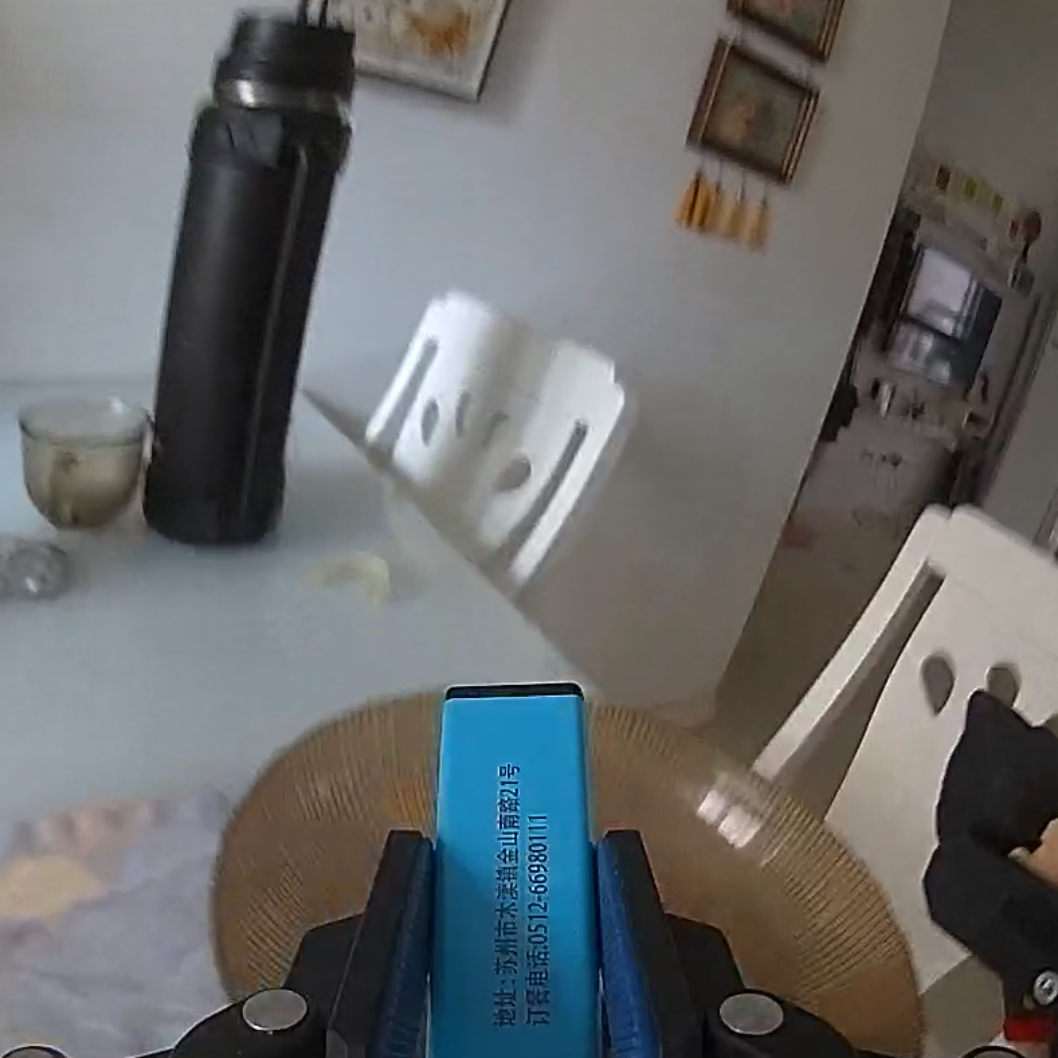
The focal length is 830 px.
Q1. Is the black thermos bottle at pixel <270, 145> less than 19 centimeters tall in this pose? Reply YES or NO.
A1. NO

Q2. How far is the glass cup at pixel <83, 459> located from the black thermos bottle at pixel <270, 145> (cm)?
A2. 25.1 centimeters

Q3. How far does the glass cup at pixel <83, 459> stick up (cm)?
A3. 8.0 centimeters

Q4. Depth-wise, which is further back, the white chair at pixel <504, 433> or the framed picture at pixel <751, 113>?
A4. The framed picture

